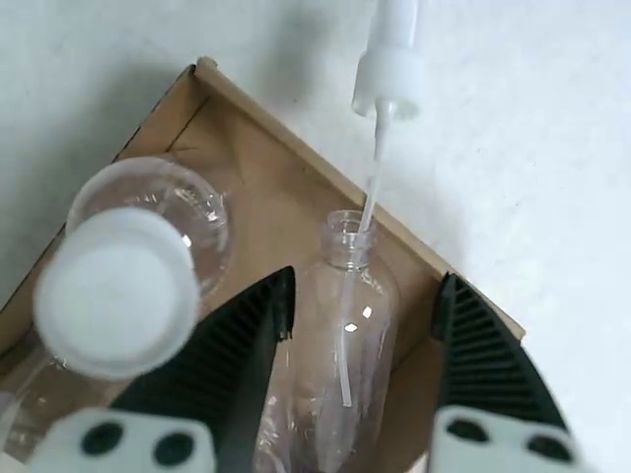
the spot at x=203, y=24 camera distance = 19.7 cm
sensor-to-spot at x=296, y=238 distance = 21.9 cm
farther from viewpoint the spot at x=106, y=388 vs the spot at x=596, y=265 = the spot at x=596, y=265
